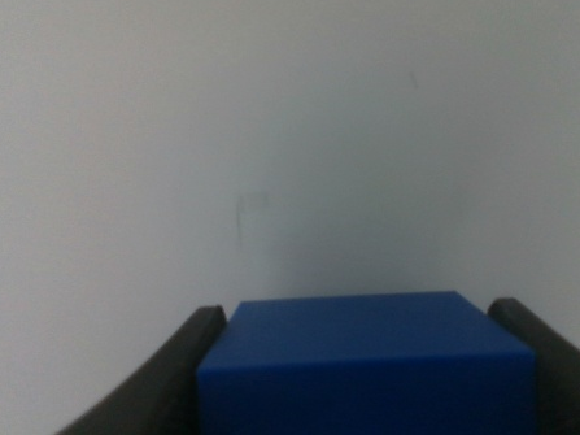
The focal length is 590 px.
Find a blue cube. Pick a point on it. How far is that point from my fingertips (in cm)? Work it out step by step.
Where the fingertips would meet: at (368, 345), depth ≈ 11.9 cm
Blue cube: at (393, 362), depth ≈ 9.2 cm
Forward = object depth - fingertip depth = 9.2 - 11.9 = -2.7 cm
Right of the fingertips ≈ 0.3 cm
Down from the fingertips ≈ -0.4 cm
Total distance = sqrt(forward^2 + right^2 + down^2) = sqrt((-2.7)^2 + 0.3^2 + (-0.4)^2) = 2.7 cm
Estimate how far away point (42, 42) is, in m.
0.15
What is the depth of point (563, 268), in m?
0.16
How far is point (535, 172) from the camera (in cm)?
15.9
